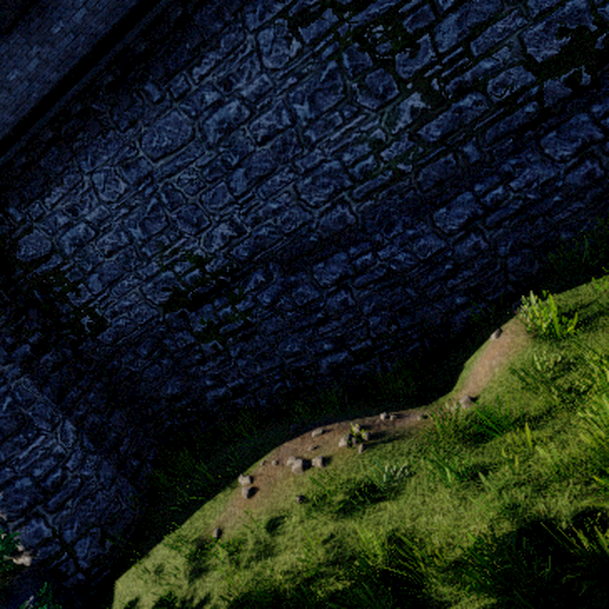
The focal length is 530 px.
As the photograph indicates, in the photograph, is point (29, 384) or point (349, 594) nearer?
point (349, 594)

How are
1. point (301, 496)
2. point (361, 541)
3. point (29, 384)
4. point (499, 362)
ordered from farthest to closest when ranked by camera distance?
1. point (29, 384)
2. point (499, 362)
3. point (301, 496)
4. point (361, 541)

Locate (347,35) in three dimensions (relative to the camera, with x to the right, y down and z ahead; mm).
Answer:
(726, -5237, 11710)

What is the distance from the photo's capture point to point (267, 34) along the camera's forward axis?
11.7 meters

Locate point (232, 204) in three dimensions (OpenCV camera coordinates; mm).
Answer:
(-1825, -2367, 13288)

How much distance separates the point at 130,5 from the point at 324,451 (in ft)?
31.3

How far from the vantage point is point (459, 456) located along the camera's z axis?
7944 mm

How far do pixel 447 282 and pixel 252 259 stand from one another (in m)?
4.68

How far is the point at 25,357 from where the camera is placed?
43.4 feet

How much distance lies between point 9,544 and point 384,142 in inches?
422

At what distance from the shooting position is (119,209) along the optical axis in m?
13.4

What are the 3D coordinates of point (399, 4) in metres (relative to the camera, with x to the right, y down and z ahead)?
(1.66, -5.61, 11.47)

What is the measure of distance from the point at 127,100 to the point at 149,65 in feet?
2.85

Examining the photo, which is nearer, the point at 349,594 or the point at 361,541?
the point at 349,594

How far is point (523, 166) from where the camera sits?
40.7ft

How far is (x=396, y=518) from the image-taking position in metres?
8.03

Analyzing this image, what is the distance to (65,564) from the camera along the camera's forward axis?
437 inches

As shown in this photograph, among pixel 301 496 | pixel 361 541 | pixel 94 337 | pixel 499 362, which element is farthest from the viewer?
pixel 94 337

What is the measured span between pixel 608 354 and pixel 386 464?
3573 millimetres

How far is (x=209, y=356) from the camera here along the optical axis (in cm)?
1466

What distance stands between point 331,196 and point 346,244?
47.3 inches

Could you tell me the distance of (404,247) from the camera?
1311 cm

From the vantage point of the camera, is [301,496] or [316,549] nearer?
[316,549]
